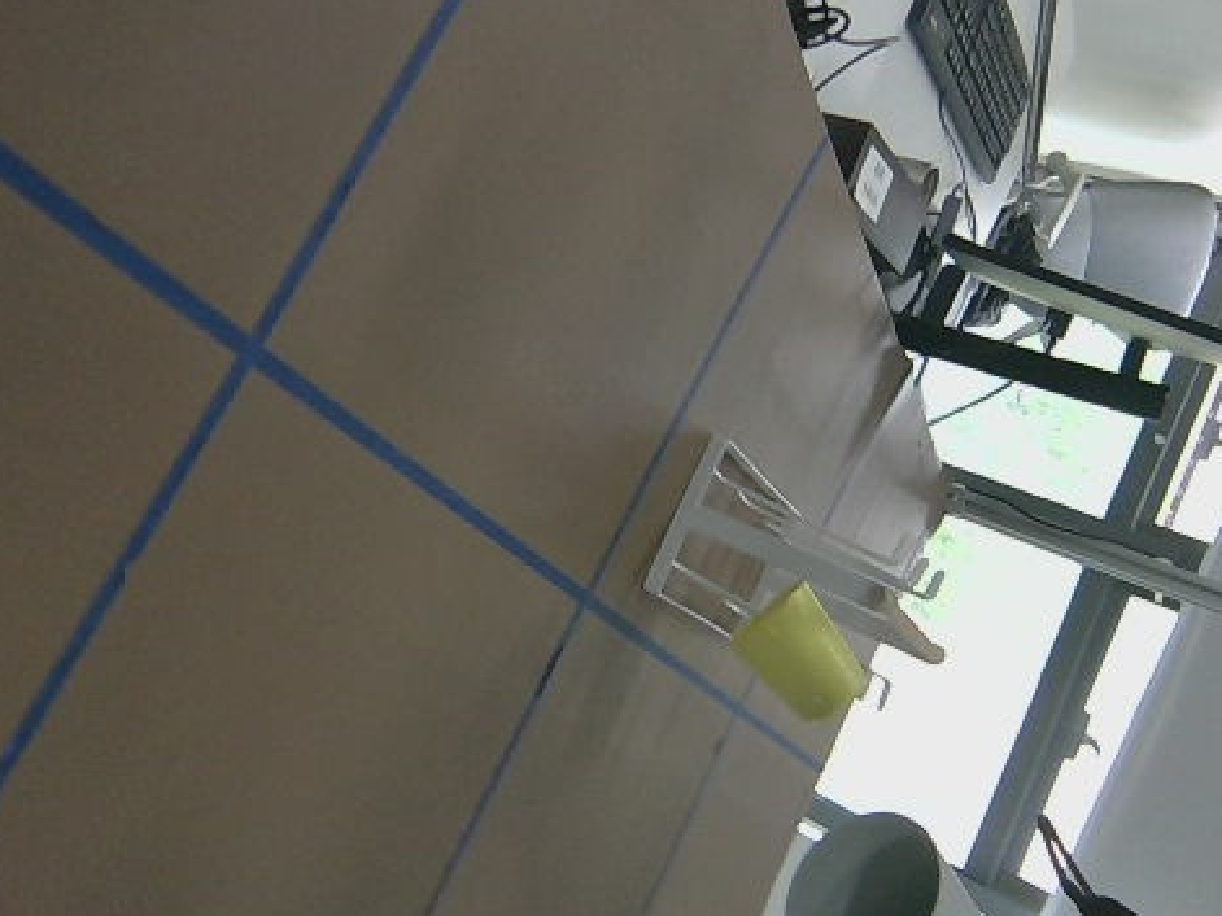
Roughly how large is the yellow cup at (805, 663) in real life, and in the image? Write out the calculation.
Actual size ≈ 8.6 cm
Endpoints: (766, 610), (839, 708)
Size in the image = √((839 - 766)² + (708 - 610)²) = 122 px
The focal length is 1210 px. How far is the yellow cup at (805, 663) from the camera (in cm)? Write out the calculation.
Distance from the camera = focal length · actual size / size in the image = 1210 · 8.6 / 122 = 85.3 cm
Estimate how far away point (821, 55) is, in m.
1.11
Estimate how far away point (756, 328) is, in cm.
94.5
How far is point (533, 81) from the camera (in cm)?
62.2
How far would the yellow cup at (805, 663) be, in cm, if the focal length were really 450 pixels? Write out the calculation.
Distance from the camera = focal length · actual size / size in the image = 450 · 8.6 / 122 = 31.7 cm
